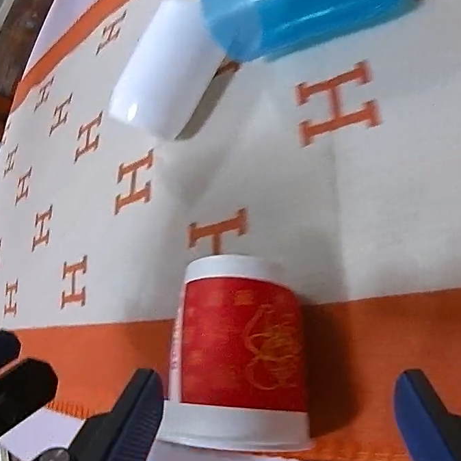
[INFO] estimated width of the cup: 6 centimetres
